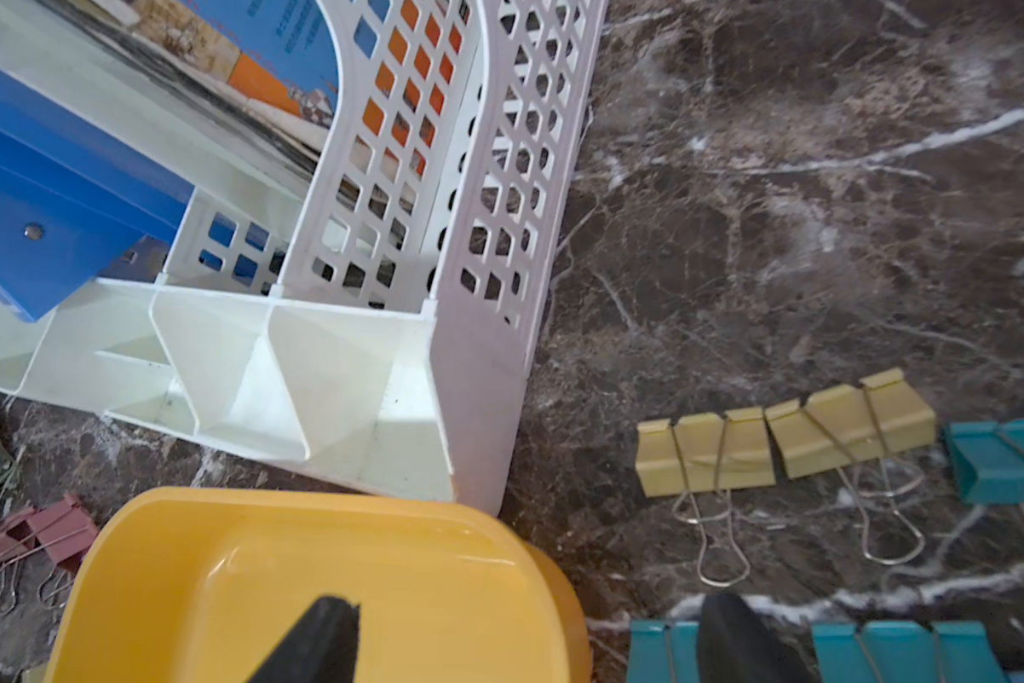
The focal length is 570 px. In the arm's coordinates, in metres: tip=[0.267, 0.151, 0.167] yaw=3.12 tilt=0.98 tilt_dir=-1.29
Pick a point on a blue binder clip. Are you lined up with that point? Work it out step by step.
Blue binder clip: at (663, 672)
Going straight down, the gripper lands at: (681, 615)
Offset right in the picture ≈ -0.006 m
Offset up in the picture ≈ -0.017 m
Picture right, in the arm's axes = (cos(yaw), sin(yaw)) = (cos(3.12), sin(3.12)) = (-1.000, 0.022)
Picture up, in the arm's axes = (-sin(yaw), cos(yaw)) = (-0.022, -1.000)
Move = offset right × picture right + offset up × picture up = -0.006 × (-1.000, 0.022) + (-0.017) × (-0.022, -1.000) = (0.006, 0.017) m
New position = tip + move = (0.267, 0.151) + (0.006, 0.017) = (0.273, 0.168) m
Length of the move = √(0.006² + 0.017²) = 0.018 m
Lined up (within 0.02 m)? 0.018 < 0.02, so yes
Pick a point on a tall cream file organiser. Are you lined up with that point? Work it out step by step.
Tall cream file organiser: at (396, 267)
Going straight down, the gripper lands at: (681, 615)
Offset right in the picture ≈ -0.129 m
Offset up in the picture ≈ 0.156 m
Picture right, in the arm's axes = (cos(yaw), sin(yaw)) = (cos(3.12), sin(3.12)) = (-1.000, 0.022)
Picture up, in the arm's axes = (-sin(yaw), cos(yaw)) = (-0.022, -1.000)
Move = offset right × picture right + offset up × picture up = -0.129 × (-1.000, 0.022) + 0.156 × (-0.022, -1.000) = (0.126, -0.159) m
New position = tip + move = (0.267, 0.151) + (0.126, -0.159) = (0.393, -0.008) m
Length of the move = √(0.126² + (-0.159)²) = 0.203 m
Lined up (within 0.02 m)? 0.203 ≥ 0.02, so no
